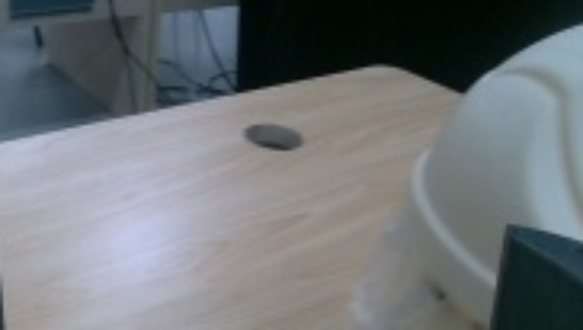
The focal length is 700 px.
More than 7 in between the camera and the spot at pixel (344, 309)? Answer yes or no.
yes
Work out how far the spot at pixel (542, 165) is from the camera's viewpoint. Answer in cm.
~20.3 cm
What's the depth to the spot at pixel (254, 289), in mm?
~397 mm
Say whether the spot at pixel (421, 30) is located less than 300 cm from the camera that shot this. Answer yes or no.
yes
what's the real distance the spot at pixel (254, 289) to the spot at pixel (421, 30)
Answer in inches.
~47.3 in
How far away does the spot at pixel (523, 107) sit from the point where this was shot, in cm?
~21.5 cm
